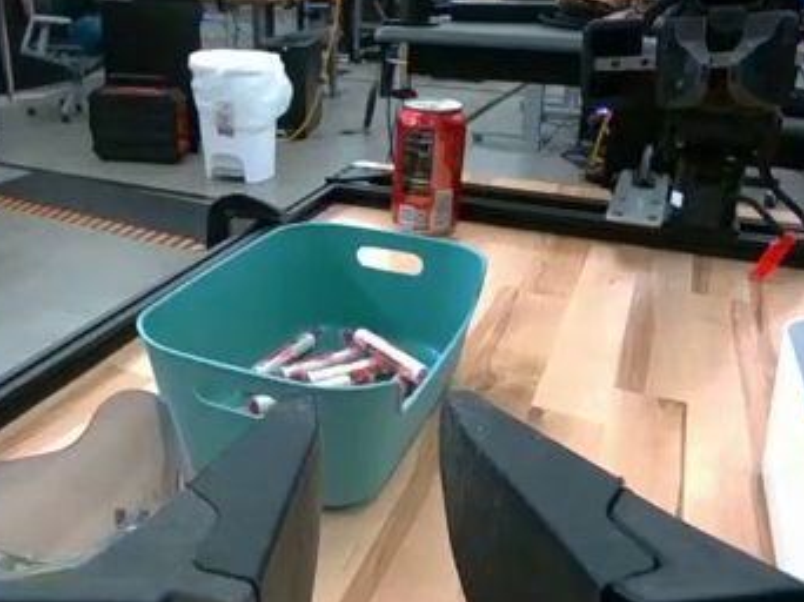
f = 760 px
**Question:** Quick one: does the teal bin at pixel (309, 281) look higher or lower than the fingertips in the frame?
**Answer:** Higher.

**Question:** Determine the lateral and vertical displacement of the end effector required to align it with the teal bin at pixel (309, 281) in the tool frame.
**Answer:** Left by 0.5 inches; down by 4.7 inches.

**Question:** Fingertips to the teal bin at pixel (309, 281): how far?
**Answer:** About 16.5 inches.

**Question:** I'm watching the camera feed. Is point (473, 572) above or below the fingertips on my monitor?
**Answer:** Below.

